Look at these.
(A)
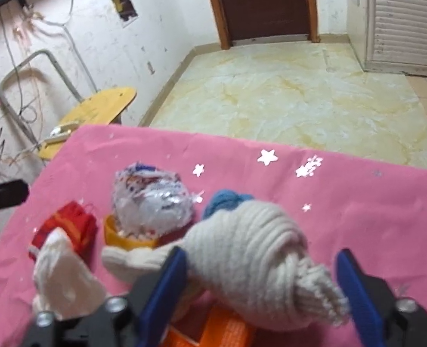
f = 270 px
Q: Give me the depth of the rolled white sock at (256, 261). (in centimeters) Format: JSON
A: {"answer_cm": 10}
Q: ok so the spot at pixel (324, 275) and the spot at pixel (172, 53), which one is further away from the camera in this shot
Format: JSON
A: {"answer": "spot at pixel (172, 53)"}
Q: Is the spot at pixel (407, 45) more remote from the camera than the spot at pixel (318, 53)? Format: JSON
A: {"answer": false}
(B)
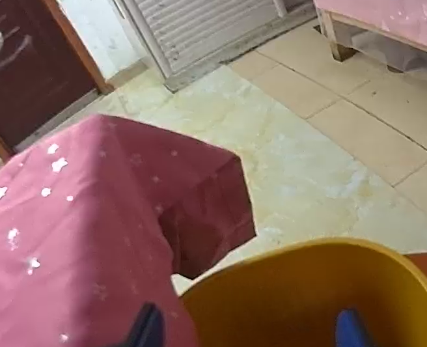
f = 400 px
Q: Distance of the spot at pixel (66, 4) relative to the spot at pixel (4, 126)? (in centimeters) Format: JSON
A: {"answer_cm": 91}
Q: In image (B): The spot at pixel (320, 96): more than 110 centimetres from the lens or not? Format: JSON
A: {"answer": true}
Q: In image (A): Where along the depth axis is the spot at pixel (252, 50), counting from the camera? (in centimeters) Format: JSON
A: {"answer_cm": 221}
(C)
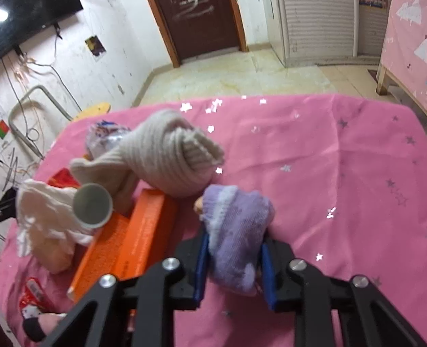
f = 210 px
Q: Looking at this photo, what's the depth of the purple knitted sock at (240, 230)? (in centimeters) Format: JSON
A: {"answer_cm": 9}
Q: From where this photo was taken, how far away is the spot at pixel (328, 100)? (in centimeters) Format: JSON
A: {"answer_cm": 19}
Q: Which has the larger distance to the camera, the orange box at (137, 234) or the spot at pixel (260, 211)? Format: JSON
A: {"answer": "orange box at (137, 234)"}
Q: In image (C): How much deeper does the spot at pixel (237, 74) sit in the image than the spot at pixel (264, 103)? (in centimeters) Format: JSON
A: {"answer_cm": 160}
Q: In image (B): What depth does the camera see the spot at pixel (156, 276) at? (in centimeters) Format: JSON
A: {"answer_cm": 27}
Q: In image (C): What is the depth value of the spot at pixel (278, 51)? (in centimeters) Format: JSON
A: {"answer_cm": 176}
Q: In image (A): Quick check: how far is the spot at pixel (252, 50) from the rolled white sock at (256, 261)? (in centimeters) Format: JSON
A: {"answer_cm": 242}
